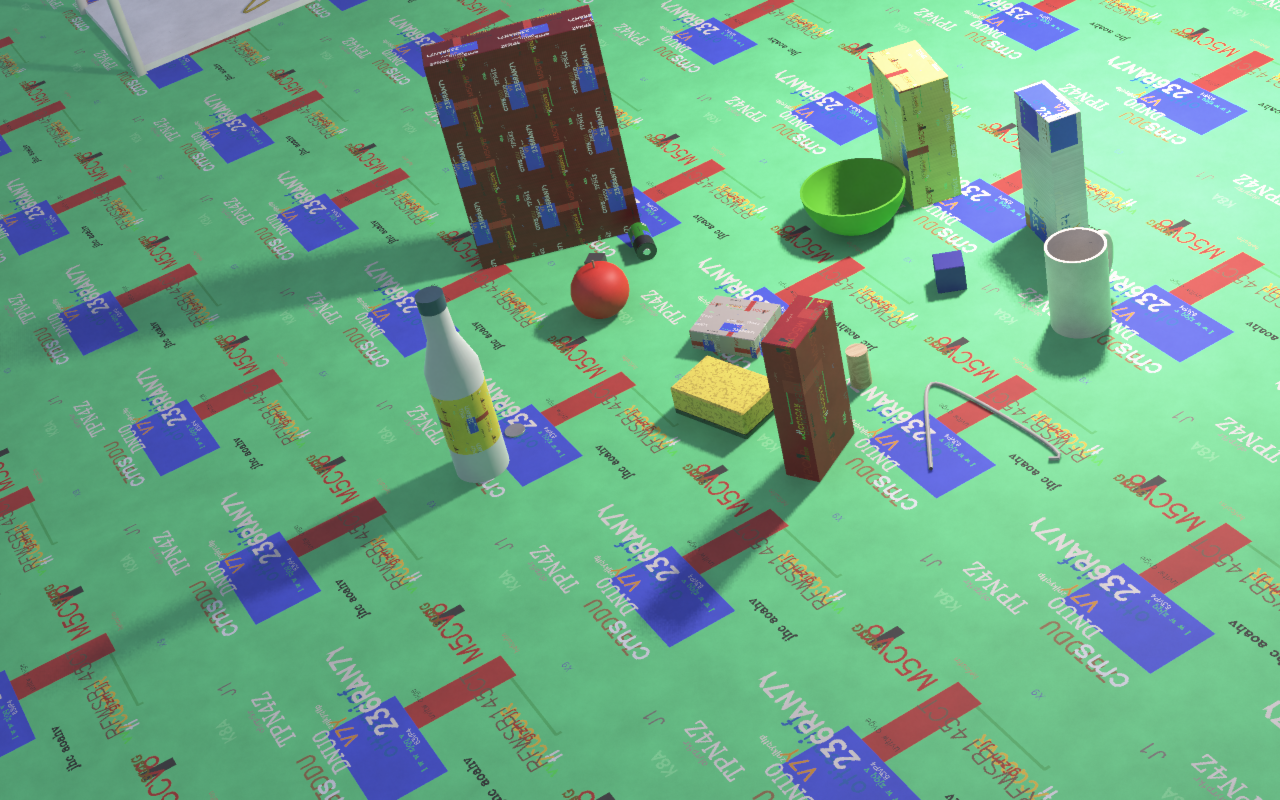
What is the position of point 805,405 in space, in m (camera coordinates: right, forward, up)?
(0.165, 1.996, -0.005)

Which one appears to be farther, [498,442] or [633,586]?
[498,442]

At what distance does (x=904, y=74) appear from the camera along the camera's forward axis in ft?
7.703

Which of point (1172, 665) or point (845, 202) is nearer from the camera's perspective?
point (1172, 665)

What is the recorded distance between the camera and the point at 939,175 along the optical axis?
2401mm

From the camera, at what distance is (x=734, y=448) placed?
212.9 centimetres

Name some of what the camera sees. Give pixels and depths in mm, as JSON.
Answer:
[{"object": "mug", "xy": [1079, 281], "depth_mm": 2115}, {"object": "block", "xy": [949, 271], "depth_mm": 2256}]

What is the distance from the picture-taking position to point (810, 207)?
7.788 ft

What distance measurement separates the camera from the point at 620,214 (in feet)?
8.155

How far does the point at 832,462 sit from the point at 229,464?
2.301ft

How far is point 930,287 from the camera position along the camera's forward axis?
7.507 ft

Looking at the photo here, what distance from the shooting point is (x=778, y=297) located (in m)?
2.331

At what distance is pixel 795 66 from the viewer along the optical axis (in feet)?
9.038

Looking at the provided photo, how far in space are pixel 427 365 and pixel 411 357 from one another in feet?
0.964

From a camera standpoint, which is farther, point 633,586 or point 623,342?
point 623,342

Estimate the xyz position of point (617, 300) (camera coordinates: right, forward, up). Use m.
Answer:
(-0.026, 2.334, 0.116)

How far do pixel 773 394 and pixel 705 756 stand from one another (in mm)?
398

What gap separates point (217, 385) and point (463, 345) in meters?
0.464
